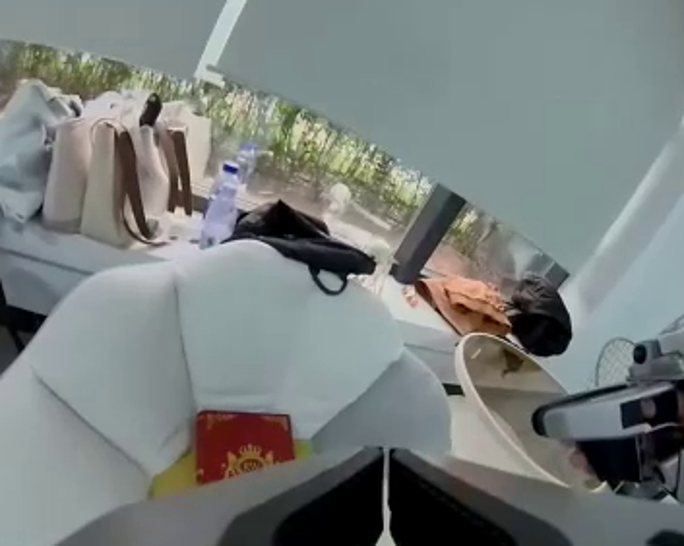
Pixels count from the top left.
Check which of the book at [243, 448] and the spot at [186, 186] is farther from the camera. Tell me briefly. My answer is the spot at [186, 186].
I'd like the distance from the camera to the spot at [312, 130]. Roughly is fine. Tell me briefly. I'd say 113 cm.
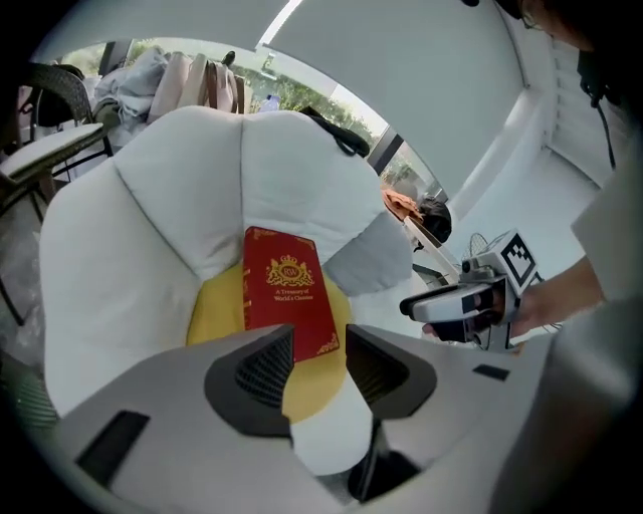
Check which of the spot at [286, 317] and the spot at [388, 223] is farther from the camera. Tell me briefly. My answer is the spot at [388, 223].
I'd like the distance from the camera to the book at [286, 291]. Roughly is fine. Tell me briefly. I'd say 28 cm.
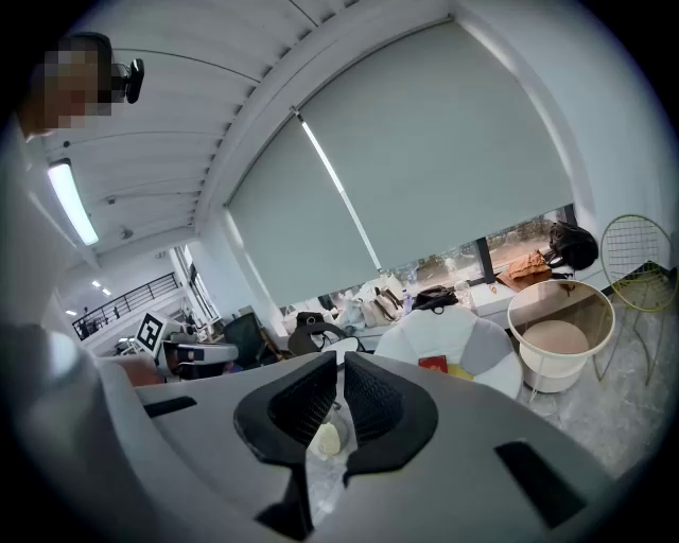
Check which of the spot at [257, 230] and the red book at [433, 365] is farther from the camera. Tell me briefly. My answer is the spot at [257, 230].
I'd like the distance from the camera to the spot at [448, 313]. Roughly is fine. Tell me briefly. I'd say 86 cm.
